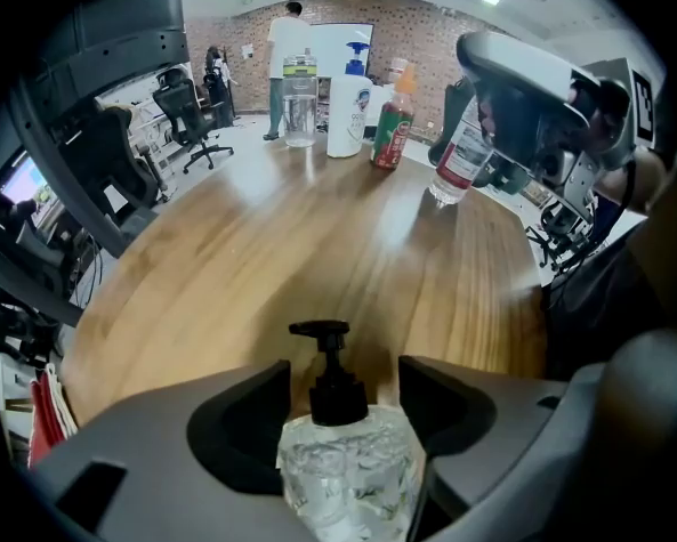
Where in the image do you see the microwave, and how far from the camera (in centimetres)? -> Can't see any microwave.
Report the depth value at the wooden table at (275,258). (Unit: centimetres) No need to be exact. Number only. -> 17
